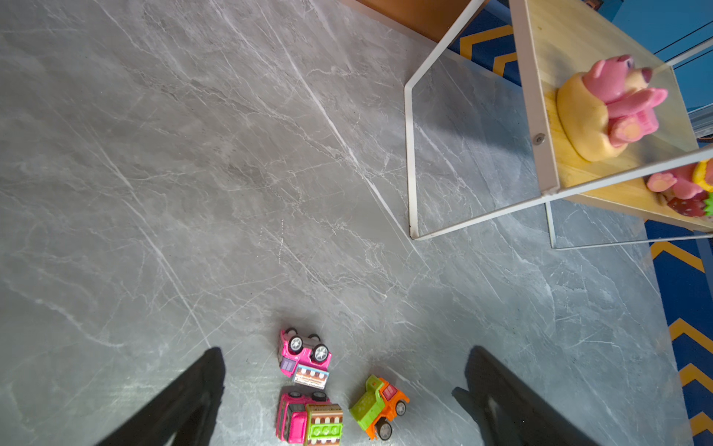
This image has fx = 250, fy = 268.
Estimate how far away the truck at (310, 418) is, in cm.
20.5
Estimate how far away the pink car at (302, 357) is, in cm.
22.0
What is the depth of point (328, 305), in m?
0.25
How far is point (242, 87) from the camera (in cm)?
26.2
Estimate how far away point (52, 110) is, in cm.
19.8
